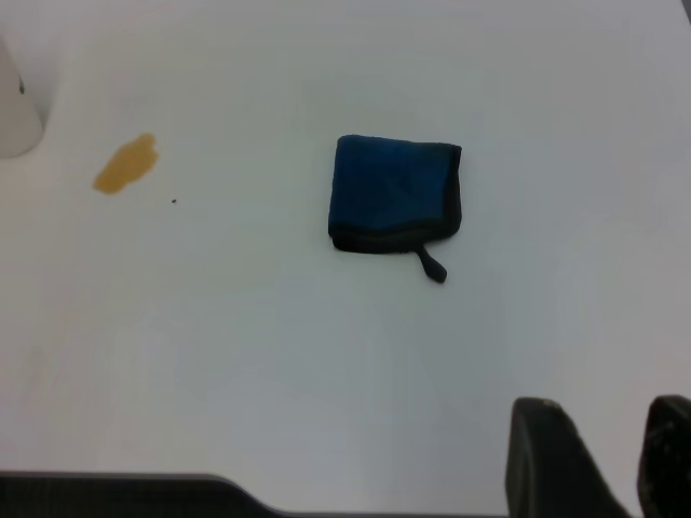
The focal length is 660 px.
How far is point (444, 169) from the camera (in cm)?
59.4
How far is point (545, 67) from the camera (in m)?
0.68
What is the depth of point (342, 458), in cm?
47.6
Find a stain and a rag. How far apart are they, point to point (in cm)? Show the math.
Stain: pixel (125, 163), depth ≈ 63.0 cm
Rag: pixel (391, 189), depth ≈ 58.4 cm
Difference across the image ≈ 25.1 cm
Depth difference = 63.0 − 58.4 = 4.6 cm
Distance = √(difference across the image² + depth difference²) = √(25.1² + 4.6²) = 25.5 cm
